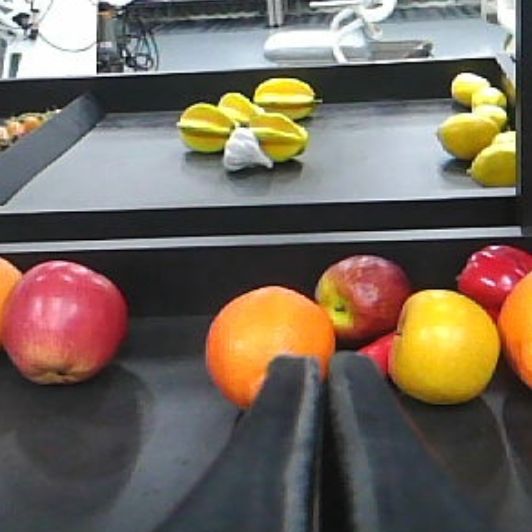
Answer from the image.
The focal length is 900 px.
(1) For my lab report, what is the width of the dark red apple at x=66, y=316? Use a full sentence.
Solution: Width-wise, the dark red apple at x=66, y=316 comes in at 89 mm.
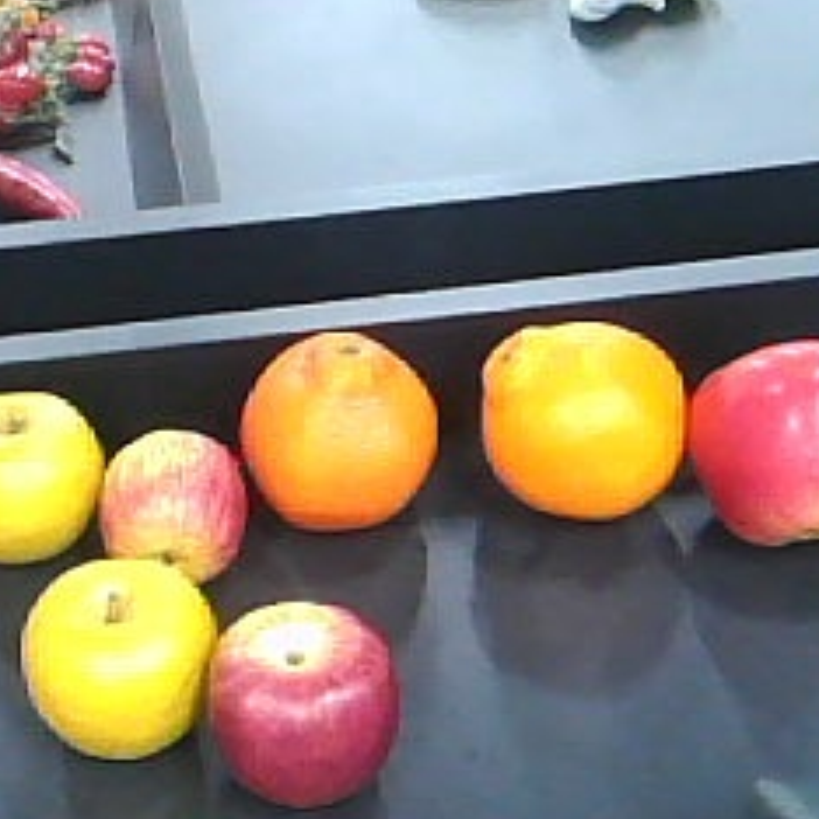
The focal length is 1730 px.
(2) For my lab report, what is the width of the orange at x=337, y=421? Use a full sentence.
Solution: Width-wise, the orange at x=337, y=421 comes in at 87 mm.
